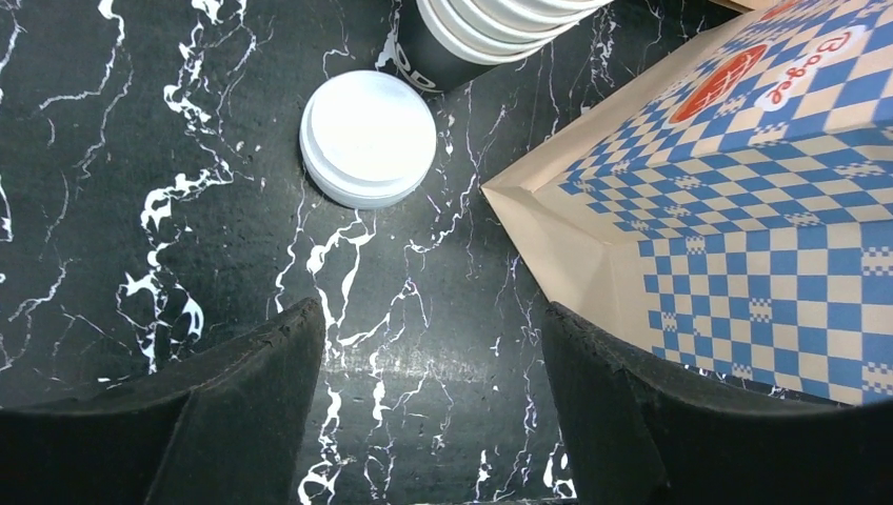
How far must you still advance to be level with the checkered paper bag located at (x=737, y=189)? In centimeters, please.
Estimated 6.6 centimeters.

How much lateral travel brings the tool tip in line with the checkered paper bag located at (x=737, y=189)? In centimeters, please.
13.3 centimeters right to line up with the checkered paper bag located at (x=737, y=189).

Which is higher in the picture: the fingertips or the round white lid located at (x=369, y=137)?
The round white lid located at (x=369, y=137) is higher in the picture.

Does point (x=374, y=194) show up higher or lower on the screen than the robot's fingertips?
In the picture, point (x=374, y=194) appears higher than the robot's fingertips.

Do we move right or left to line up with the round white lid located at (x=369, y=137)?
My answer: left.

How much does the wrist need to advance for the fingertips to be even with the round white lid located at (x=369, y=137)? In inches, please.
About 6.5 inches, forward only.

